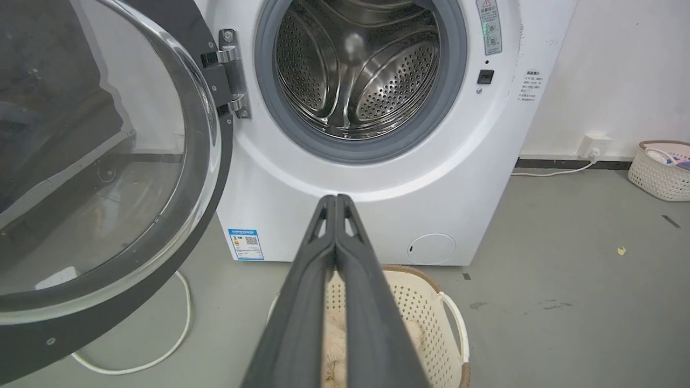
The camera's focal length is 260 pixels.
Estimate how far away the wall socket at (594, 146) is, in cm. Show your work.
Physical size: about 10.6 cm
Opposite edges: (579, 146), (608, 146)
Size in the image = 608 - 579 = 29 px
Depth = focal length * physical size / size in the image = 260 * 10.6 / 29 = 95.0 cm
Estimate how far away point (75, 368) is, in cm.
49.5
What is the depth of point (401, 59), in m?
0.696
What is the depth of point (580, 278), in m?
0.661
